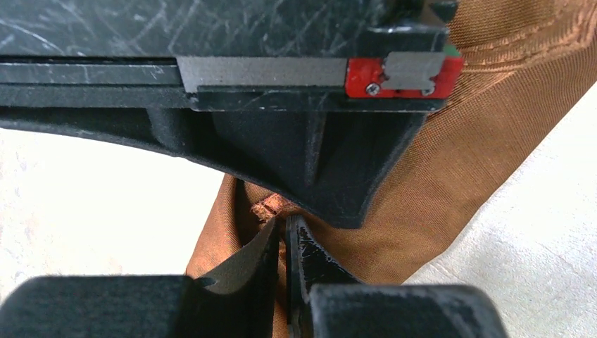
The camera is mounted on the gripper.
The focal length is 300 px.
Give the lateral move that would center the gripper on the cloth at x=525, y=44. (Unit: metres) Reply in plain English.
For the fingers to line up with the cloth at x=525, y=44, the hand should shift 0.076m to the right.

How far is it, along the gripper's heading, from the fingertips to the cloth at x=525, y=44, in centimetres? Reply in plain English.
Along the tool axis, the cloth at x=525, y=44 sits beyond the tool tip by 0.9cm.

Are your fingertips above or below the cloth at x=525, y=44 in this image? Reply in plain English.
The fingertips appear below the cloth at x=525, y=44 in the image.

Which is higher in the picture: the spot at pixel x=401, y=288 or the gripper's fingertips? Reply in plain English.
In the picture, the gripper's fingertips appear higher than the spot at pixel x=401, y=288.

